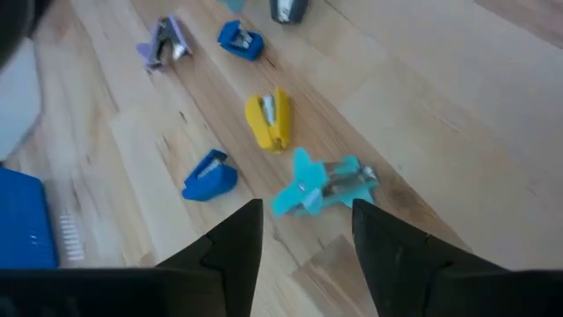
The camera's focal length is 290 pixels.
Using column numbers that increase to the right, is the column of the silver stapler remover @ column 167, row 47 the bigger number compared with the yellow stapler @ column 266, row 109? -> no
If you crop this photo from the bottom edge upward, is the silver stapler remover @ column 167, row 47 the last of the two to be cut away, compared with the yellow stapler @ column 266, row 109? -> yes
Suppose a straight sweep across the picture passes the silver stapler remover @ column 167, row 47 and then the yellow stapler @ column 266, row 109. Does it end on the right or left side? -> right
